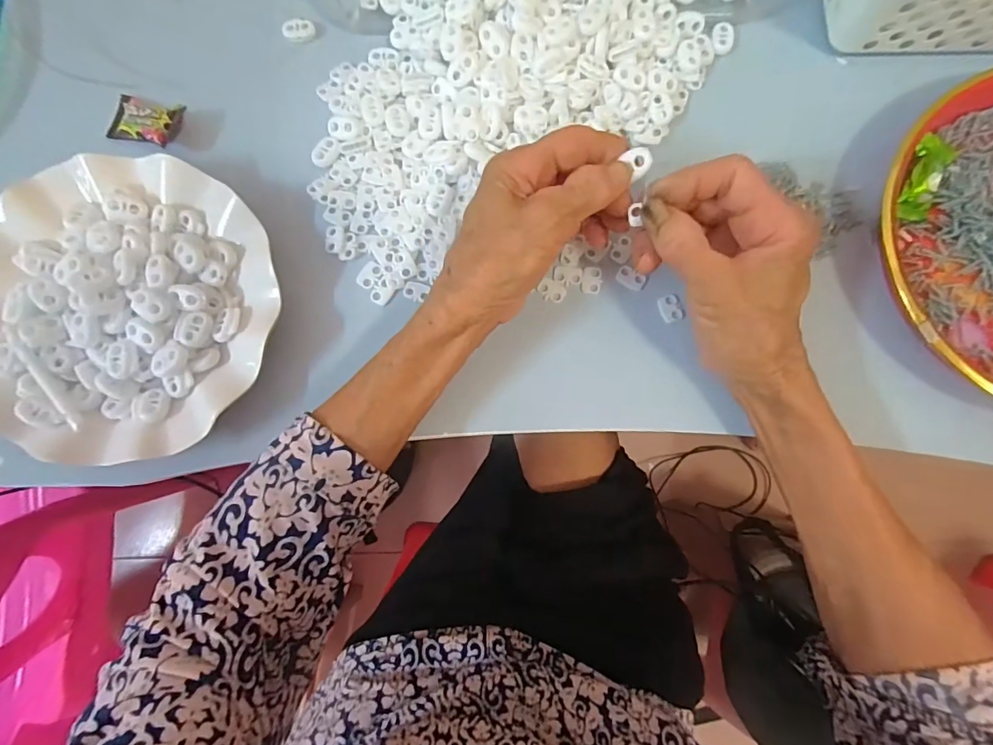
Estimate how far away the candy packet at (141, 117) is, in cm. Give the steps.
Edge pixels: (113, 117), (180, 130)
True size ≈ 4.4 cm
Apparent size = √((180 - 113)² + (130 - 117)²) = 68 px
Focal length ≈ 480 px
Distance = focal length · true size / apparent size = 480 · 4.4 / 68 = 31.1 cm
